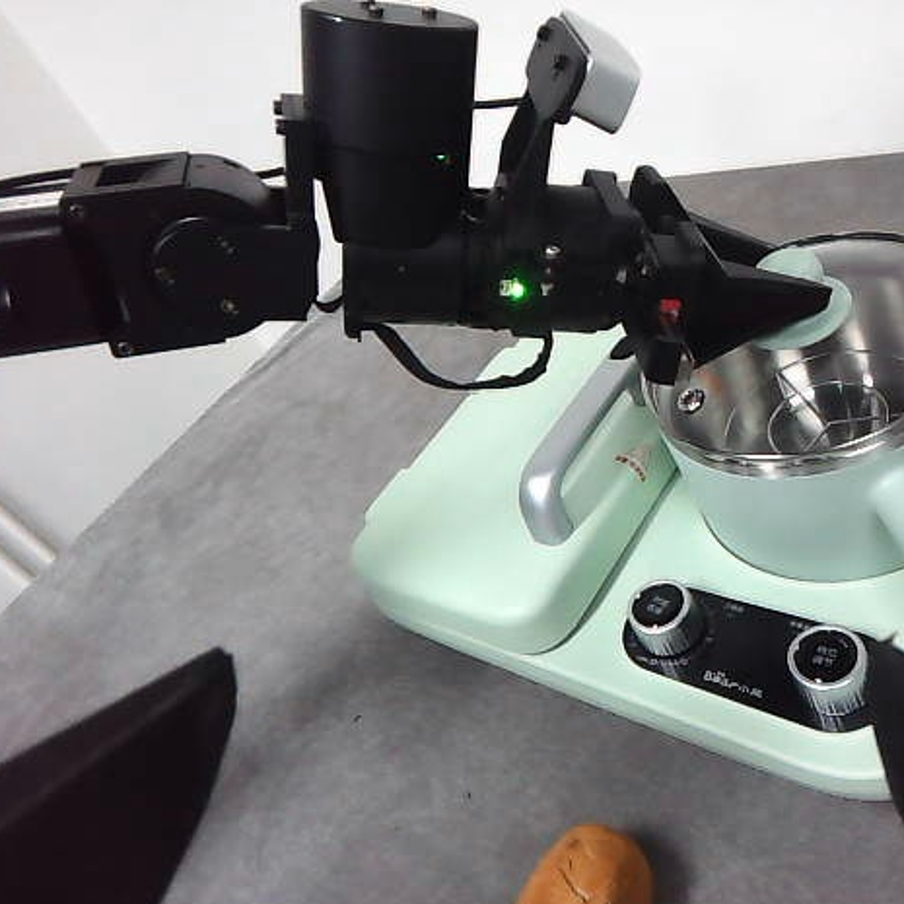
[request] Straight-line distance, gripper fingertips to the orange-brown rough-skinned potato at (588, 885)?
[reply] 0.293 meters
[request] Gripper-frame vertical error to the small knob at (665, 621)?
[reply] down by 0.152 meters
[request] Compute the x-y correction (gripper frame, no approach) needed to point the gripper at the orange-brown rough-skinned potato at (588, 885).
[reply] right by 0.015 meters, down by 0.231 meters
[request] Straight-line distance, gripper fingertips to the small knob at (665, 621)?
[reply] 0.308 meters
